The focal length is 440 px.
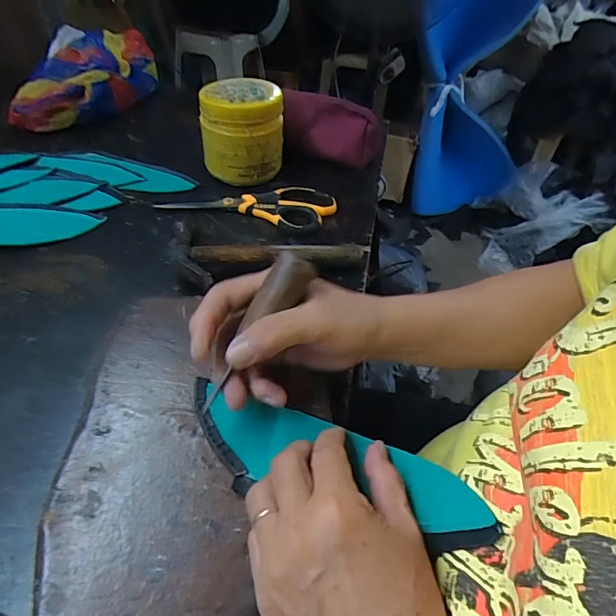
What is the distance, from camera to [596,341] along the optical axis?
0.659 feet

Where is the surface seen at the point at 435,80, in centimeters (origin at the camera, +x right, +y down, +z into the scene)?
(45.8, -81.5, 159.1)

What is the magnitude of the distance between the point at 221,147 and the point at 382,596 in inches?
18.45

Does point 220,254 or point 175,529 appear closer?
point 175,529

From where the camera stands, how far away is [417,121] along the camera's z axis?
1586mm

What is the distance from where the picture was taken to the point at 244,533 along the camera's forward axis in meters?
0.260

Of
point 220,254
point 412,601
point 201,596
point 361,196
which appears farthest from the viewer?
point 361,196

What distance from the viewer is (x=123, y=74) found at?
668 mm

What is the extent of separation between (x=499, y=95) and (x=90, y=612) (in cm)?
188.4

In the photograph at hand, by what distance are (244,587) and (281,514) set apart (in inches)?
2.35

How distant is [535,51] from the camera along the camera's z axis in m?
1.524

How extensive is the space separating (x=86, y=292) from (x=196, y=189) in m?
0.191

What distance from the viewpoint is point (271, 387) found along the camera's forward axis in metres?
0.290

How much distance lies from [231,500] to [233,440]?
3.7 centimetres

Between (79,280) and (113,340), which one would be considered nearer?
(113,340)

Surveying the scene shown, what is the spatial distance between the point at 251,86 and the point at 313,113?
90mm

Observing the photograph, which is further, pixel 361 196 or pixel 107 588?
pixel 361 196

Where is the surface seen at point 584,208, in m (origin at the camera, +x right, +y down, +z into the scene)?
(0.921, -0.333, 1.481)

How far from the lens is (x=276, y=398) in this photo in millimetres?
288

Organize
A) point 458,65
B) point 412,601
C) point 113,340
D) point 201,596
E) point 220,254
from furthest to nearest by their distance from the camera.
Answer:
1. point 458,65
2. point 220,254
3. point 113,340
4. point 201,596
5. point 412,601

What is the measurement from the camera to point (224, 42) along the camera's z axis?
5.472 feet

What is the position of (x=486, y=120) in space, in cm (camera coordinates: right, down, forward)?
(68.1, -71.6, 169.3)

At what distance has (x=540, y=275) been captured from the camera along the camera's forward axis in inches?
13.52
